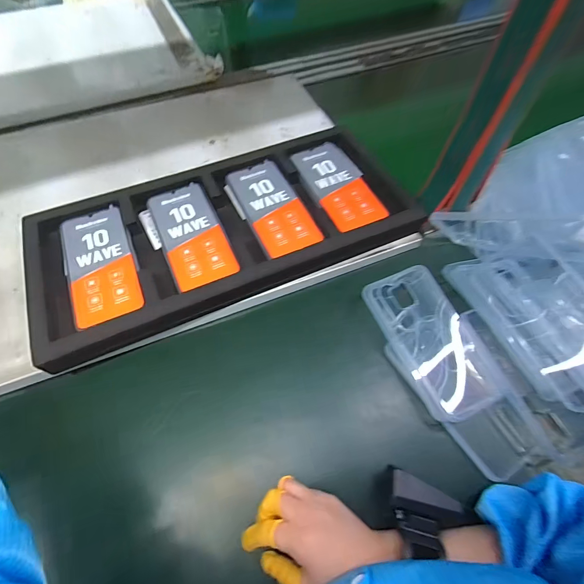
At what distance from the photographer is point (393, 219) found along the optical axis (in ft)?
1.431

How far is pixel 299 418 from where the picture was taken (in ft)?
1.201

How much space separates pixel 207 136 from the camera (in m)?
0.582

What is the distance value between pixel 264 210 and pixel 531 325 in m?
0.346

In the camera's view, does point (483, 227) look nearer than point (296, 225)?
No

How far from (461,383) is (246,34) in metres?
1.145

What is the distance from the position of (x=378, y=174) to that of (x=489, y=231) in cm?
18.1

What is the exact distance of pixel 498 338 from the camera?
15.08 inches

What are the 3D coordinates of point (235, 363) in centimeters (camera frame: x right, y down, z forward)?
(-6.5, 8.2, 38.9)

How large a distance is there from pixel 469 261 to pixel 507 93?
0.609ft

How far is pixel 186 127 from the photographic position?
1.941ft

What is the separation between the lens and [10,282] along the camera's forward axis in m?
0.429

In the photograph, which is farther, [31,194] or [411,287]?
[31,194]

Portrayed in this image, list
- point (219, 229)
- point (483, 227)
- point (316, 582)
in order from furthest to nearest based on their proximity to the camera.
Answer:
point (483, 227), point (219, 229), point (316, 582)

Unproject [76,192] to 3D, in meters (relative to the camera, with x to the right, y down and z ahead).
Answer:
(-0.324, -0.150, 0.505)

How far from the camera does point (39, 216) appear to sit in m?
0.440

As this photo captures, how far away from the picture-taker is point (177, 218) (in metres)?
0.450

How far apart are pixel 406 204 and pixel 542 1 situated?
0.696 ft

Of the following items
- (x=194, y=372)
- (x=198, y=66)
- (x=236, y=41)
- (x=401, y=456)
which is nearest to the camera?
(x=401, y=456)

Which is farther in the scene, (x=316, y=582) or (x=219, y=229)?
(x=219, y=229)

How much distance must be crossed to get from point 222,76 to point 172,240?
0.467 meters

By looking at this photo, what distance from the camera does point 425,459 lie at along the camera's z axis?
13.95 inches

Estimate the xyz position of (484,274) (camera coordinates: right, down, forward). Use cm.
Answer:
(23.5, -2.1, 41.0)
